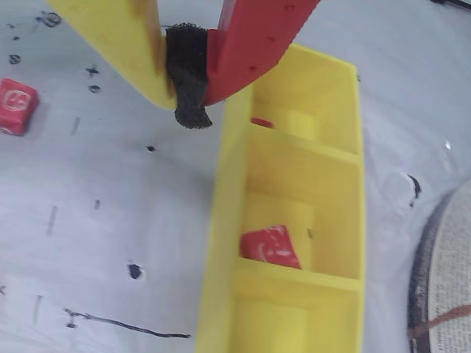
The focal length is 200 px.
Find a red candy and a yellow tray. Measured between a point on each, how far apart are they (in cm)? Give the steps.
Red candy: pixel (12, 105), depth: about 18.2 cm
Yellow tray: pixel (279, 328), depth: about 19.8 cm
Gap in the image plane: about 33.0 cm
Depth gap = 19.8 - 18.2 = 1.6 cm
Distance = sqrt(gap in the image plane^2 + depth gap^2) = sqrt(33.0^2 + 1.6^2) = 33.0 cm
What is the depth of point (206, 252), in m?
0.201
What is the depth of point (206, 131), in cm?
22.5
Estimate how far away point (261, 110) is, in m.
0.245
